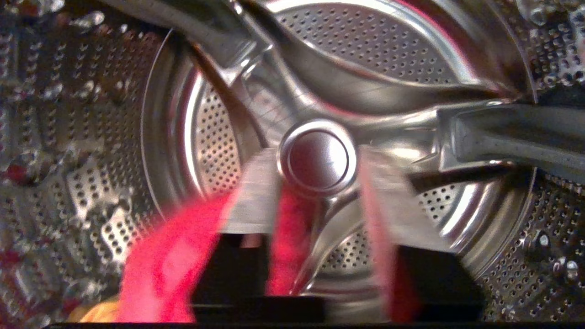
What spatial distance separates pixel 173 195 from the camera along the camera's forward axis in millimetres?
493

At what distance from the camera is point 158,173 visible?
47.9cm

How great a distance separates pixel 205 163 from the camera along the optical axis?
0.51 m

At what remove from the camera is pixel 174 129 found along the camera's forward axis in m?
0.48

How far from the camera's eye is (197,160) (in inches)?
20.13

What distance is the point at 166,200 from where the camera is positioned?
484 millimetres
